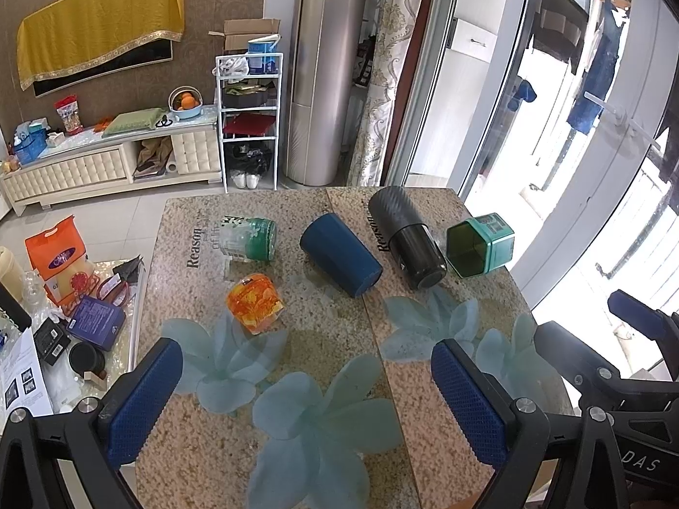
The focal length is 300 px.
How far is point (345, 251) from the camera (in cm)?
43.7
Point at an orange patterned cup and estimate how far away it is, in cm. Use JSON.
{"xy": [256, 304], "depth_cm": 36.5}
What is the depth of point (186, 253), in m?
0.49
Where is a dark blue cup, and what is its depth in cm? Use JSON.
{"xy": [341, 255], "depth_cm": 43.5}
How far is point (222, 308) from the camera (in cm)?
42.3
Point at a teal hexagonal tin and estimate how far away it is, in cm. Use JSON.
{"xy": [481, 240], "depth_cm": 43.6}
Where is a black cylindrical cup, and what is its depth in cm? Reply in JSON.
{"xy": [408, 237], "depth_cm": 46.5}
